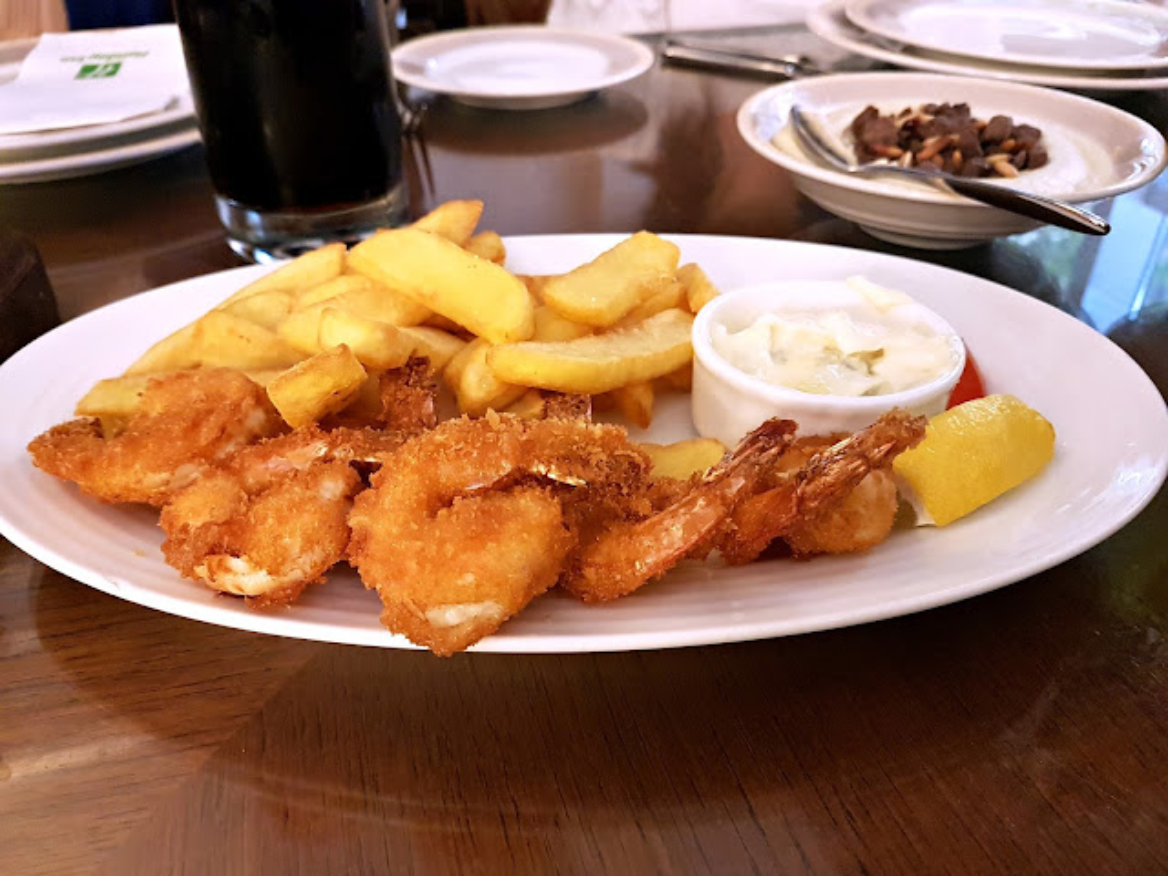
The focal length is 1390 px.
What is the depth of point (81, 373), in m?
0.413
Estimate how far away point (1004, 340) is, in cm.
42.9
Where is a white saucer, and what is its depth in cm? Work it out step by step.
Location: (519, 64)
Opposite edges: (395, 66), (652, 62)
Size in pixels = √((652 - 395)² + (66 - 62)²) = 257 px
Real size ≈ 13.8 cm
Depth = focal length · real size / size in pixels = 1390 · 13.8 / 257 = 74.6 cm
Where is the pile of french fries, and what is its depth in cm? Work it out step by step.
Location: (444, 322)
Opposite edges: (83, 398), (712, 294)
Size in pixels = √((712 - 83)² + (398 - 294)²) = 638 px
Real size ≈ 18.7 cm
Depth = focal length · real size / size in pixels = 1390 · 18.7 / 638 = 40.7 cm
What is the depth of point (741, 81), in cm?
76.0
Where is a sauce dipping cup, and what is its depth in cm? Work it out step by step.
Location: (769, 400)
Opposite edges: (696, 371), (962, 364)
Size in pixels = √((962 - 696)² + (371 - 364)²) = 266 px
Real size ≈ 7.6 cm
Depth = focal length · real size / size in pixels = 1390 · 7.6 / 266 = 39.7 cm
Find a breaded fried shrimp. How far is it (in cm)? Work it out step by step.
Location: (477, 522)
Opposite edges: (382, 595), (615, 427)
Size in pixels = √((615 - 382)² + (595 - 427)²) = 287 px
Real size ≈ 6.8 cm
Depth = focal length · real size / size in pixels = 1390 · 6.8 / 287 = 32.9 cm
